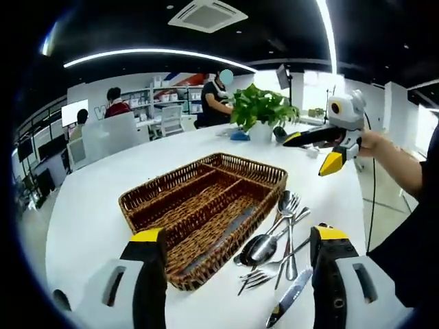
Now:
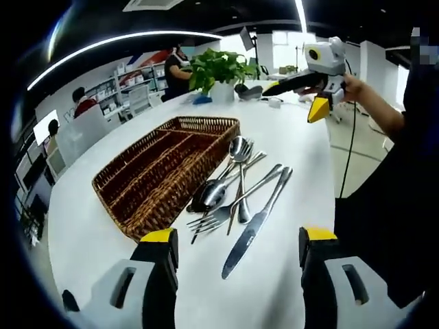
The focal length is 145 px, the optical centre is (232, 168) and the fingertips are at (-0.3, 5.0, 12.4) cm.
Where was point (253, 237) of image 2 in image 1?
[299, 292]
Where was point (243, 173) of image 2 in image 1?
[291, 229]
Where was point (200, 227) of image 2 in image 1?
[248, 280]
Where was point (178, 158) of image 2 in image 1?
[224, 202]
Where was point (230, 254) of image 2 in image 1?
[276, 307]
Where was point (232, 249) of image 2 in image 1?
[278, 303]
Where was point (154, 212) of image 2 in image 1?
[208, 264]
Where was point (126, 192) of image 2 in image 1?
[167, 230]
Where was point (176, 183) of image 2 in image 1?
[233, 237]
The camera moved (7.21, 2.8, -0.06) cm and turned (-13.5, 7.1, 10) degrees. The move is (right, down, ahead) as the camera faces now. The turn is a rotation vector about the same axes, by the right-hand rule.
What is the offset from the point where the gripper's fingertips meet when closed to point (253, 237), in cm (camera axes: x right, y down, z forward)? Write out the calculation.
In image 1: (299, 292)
Lens distortion: too large to triangulate
Estimated depth ~ 17.9 cm
Right of the camera ~ 2.8 cm
Down from the camera ~ 9.3 cm
Offset = (right, down, depth) - fingertips = (2.8, 9.3, 17.9) - (-0.3, 5.0, 12.4) = (3.1, 4.3, 5.5) cm
Between the fingers? no
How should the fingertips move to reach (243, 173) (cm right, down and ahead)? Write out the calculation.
In image 1: (291, 229)
Lens distortion: too large to triangulate
Estimated depth ~ 27.7 cm
Right of the camera = (x - centre x) * depth / focal length = (243 - 232) * 27.7 / 145 = 2.1 cm
Down from the camera = (y - centre y) * depth / focal length = (173 - 168) * 27.7 / 145 = 1.0 cm
Offset = (right, down, depth) - fingertips = (2.1, 1.0, 27.7) - (-0.3, 5.0, 12.4) = (2.4, -4.0, 15.3) cm
Between the fingers? no
